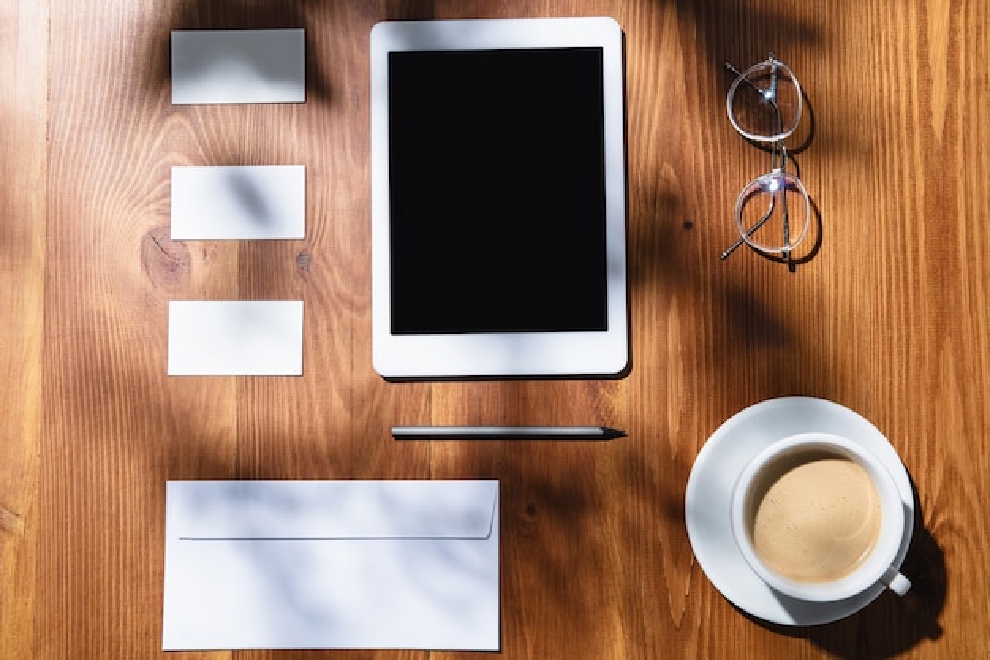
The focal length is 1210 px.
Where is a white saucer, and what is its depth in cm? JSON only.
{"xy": [720, 494], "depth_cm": 79.4}
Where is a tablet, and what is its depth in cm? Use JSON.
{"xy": [498, 198], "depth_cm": 79.7}
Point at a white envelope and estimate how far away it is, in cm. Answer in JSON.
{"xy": [331, 565], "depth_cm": 80.3}
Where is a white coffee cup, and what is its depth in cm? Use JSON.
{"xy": [819, 518], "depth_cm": 75.6}
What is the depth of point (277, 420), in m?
0.813
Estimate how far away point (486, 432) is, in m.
0.804
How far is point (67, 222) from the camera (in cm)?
82.3
